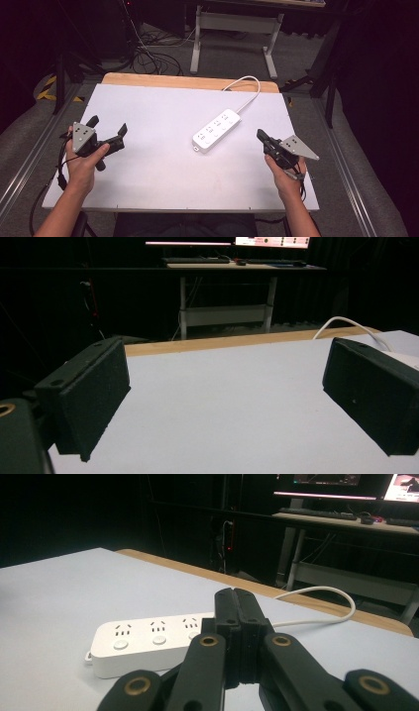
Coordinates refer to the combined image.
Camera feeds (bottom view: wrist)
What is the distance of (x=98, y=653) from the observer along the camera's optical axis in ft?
0.737

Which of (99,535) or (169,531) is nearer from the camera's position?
(99,535)

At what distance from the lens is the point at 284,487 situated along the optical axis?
1461 mm

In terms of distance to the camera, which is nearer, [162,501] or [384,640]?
[384,640]

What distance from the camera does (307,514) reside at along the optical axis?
4.234 feet

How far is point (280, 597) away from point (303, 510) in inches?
43.01

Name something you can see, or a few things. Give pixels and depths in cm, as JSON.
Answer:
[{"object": "strip", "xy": [149, 638], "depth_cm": 25.3}]

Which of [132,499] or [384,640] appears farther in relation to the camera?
[132,499]

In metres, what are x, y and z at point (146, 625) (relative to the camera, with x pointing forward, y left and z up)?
(0.276, 0.080, -0.043)

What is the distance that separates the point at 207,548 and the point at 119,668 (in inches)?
60.50

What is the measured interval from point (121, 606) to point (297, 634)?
0.961ft

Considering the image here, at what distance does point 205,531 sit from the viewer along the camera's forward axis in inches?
64.32

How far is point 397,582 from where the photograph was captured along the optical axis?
54.82 inches

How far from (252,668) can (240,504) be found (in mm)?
2189

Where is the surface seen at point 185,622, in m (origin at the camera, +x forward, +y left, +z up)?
(0.287, 0.032, -0.040)

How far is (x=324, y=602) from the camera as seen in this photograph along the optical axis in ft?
1.564

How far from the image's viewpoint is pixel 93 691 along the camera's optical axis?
220mm

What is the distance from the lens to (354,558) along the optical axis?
5.716ft
